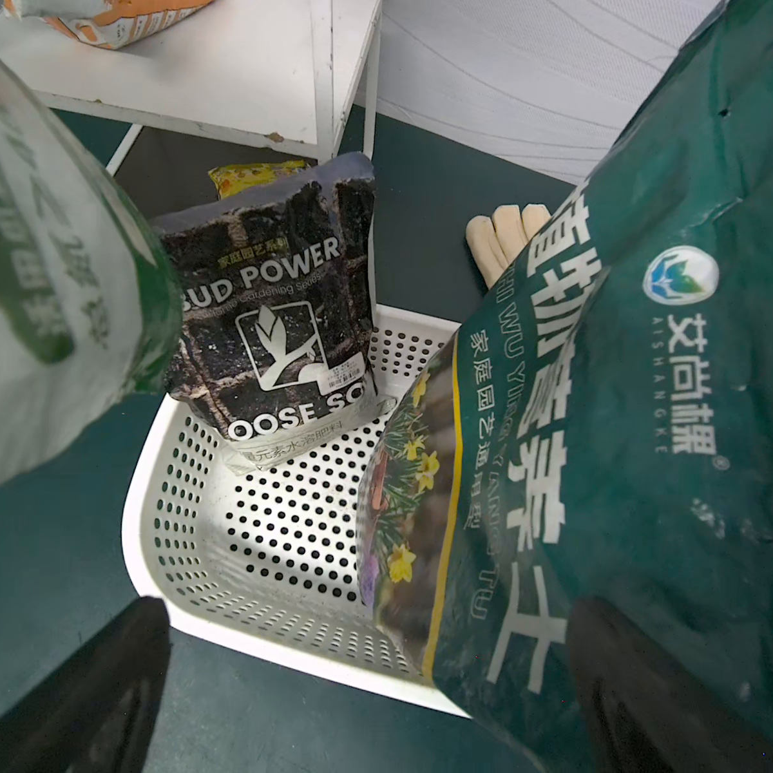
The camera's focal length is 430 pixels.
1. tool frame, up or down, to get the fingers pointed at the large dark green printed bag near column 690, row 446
up
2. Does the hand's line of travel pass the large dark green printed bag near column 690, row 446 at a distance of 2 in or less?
No
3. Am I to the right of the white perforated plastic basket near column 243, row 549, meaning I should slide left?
Yes
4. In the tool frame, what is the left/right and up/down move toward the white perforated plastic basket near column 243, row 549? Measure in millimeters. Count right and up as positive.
-100, -193
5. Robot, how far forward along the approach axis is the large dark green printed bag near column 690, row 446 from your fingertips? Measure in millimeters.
29
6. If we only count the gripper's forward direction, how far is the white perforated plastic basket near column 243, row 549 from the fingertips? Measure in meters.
0.201
